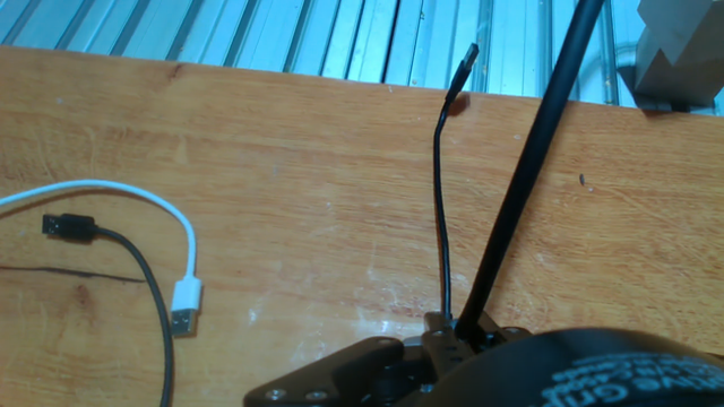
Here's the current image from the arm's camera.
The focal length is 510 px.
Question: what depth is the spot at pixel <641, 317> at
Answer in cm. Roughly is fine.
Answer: 28 centimetres or so.

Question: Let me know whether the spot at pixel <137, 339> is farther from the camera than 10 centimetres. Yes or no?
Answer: yes

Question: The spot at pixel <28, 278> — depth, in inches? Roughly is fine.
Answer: Estimated at 12 inches.

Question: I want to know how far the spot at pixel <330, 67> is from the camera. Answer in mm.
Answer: It's 378 millimetres away.

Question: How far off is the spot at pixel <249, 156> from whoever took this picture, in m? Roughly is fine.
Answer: Somewhere near 0.34 metres.

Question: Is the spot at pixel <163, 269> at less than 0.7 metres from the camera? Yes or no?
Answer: yes

